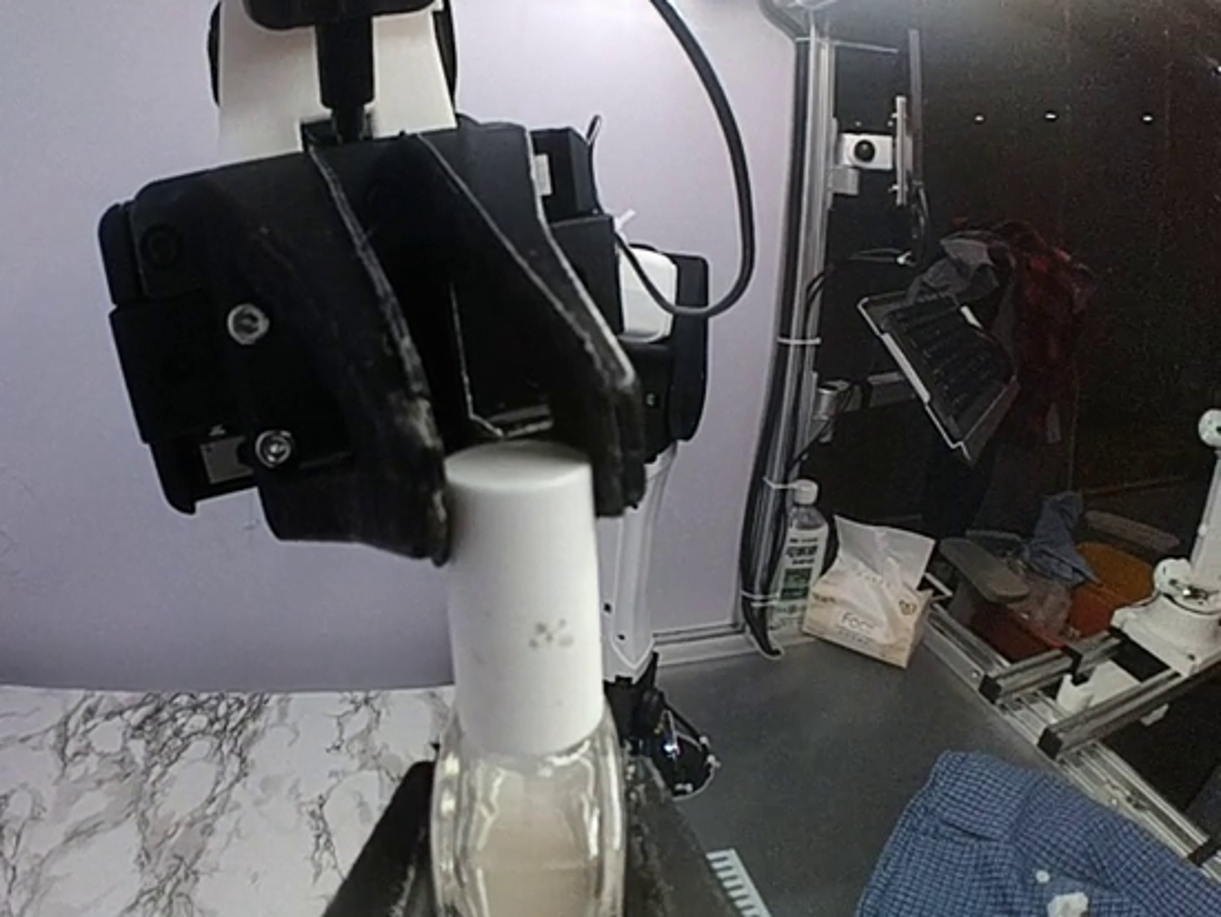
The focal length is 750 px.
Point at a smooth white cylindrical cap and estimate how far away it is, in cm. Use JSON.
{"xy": [522, 571], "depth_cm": 6.9}
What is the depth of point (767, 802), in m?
0.59
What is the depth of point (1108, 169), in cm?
231.0
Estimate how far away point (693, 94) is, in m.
0.68
